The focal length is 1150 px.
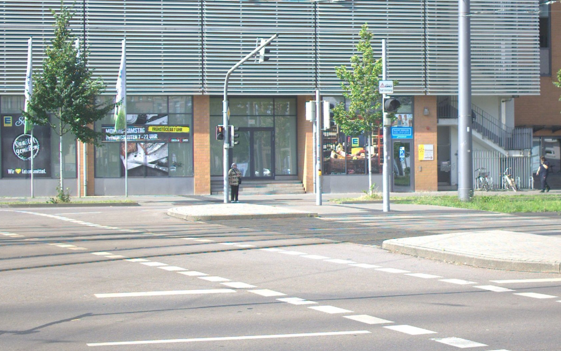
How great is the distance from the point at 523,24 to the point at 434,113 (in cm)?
611

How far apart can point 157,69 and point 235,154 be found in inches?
367

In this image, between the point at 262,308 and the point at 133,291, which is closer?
the point at 262,308

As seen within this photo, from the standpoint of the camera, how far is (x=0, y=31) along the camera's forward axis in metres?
51.5

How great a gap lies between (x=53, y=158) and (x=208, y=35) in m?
9.02

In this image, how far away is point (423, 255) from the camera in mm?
16649

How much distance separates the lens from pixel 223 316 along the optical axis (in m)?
10.4

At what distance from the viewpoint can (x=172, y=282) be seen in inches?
508

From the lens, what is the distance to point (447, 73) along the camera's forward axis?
5501 cm

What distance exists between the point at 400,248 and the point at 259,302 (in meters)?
6.41

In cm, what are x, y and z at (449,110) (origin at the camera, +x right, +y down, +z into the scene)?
(866, -333, 5875)

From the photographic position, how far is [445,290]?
41.1ft

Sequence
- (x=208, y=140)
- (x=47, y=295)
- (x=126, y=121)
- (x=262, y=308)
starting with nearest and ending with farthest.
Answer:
(x=262, y=308)
(x=47, y=295)
(x=126, y=121)
(x=208, y=140)

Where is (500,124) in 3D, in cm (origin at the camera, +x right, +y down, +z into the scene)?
(1108, -255, 5766)

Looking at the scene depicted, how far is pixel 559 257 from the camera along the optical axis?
14.9m

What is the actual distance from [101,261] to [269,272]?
281cm

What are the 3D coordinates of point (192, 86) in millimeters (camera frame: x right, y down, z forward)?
(-4058, -4085, 53034)

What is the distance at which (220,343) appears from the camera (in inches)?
353

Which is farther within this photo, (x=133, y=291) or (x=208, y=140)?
(x=208, y=140)

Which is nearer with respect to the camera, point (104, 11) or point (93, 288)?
point (93, 288)

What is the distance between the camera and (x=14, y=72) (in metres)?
51.6

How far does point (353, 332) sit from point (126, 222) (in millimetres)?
17383

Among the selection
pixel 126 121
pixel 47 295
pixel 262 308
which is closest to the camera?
pixel 262 308
